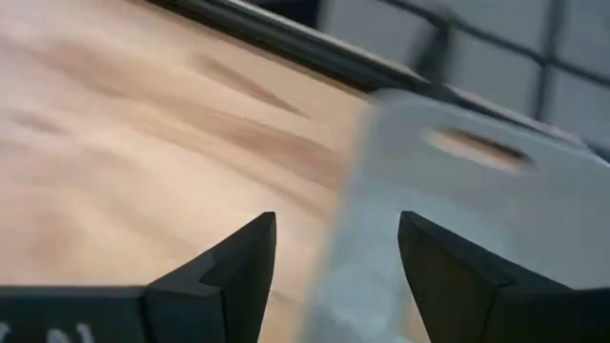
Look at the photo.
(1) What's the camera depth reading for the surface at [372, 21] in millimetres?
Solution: The surface at [372, 21] appears at a camera distance of 265 millimetres.
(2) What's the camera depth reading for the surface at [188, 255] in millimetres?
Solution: The surface at [188, 255] appears at a camera distance of 187 millimetres.
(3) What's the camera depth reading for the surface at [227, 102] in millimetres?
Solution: The surface at [227, 102] appears at a camera distance of 231 millimetres.
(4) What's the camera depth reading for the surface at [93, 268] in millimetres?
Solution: The surface at [93, 268] appears at a camera distance of 178 millimetres.
